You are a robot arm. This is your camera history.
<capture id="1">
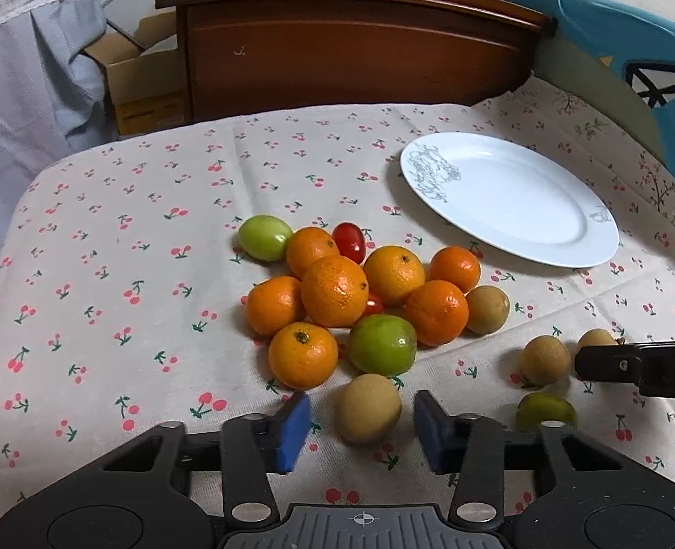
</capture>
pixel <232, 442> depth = 8.6 centimeters
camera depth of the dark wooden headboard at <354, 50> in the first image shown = 40.5 centimeters
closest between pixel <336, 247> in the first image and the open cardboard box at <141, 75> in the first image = pixel <336, 247> in the first image
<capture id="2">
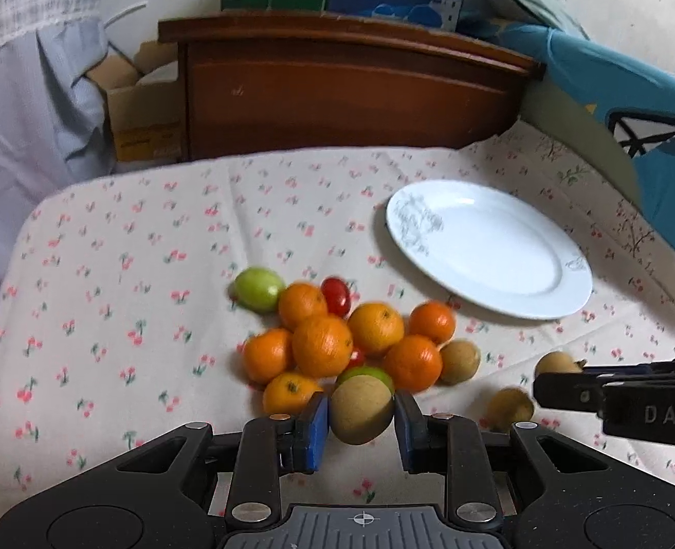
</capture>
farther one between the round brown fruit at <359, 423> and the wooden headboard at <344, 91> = the wooden headboard
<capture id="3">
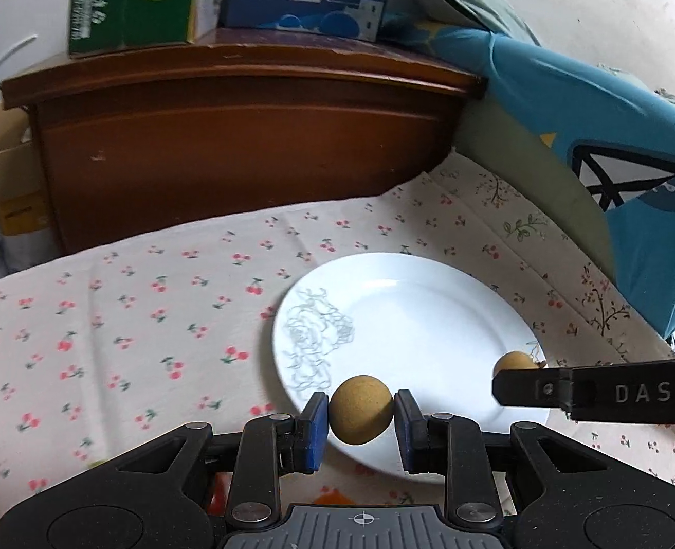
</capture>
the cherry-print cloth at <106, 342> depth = 23.0 centimeters
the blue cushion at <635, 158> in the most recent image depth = 22.6 centimeters
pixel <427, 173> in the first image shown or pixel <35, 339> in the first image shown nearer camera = pixel <35, 339> in the first image shown
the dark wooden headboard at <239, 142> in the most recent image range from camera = 35.2 centimeters
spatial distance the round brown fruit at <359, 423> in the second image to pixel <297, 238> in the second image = 20.1 centimeters
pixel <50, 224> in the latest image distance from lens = 32.5 centimeters
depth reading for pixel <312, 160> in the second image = 42.2 centimeters
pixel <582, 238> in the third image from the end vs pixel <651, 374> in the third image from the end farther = pixel <582, 238> in the third image from the end
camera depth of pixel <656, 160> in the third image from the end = 27.3 centimeters
